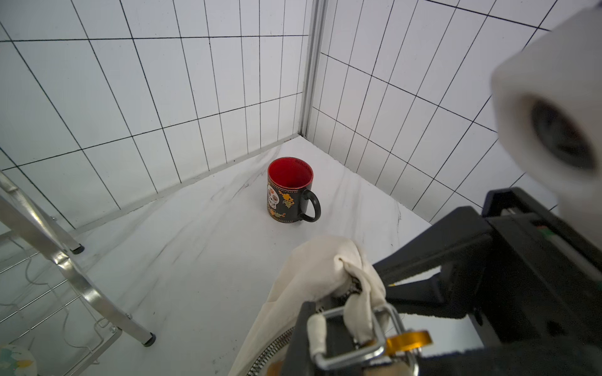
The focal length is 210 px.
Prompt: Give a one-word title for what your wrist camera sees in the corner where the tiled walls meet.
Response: Mug

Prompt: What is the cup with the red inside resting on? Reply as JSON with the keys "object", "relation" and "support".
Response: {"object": "mug", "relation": "on", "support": "white marbled surface"}

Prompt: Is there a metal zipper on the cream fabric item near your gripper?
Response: Yes, there is.

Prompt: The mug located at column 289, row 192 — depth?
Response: approx. 43.0 cm

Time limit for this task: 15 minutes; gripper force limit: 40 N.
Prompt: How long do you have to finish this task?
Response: I have 15 minutes to finish this task.

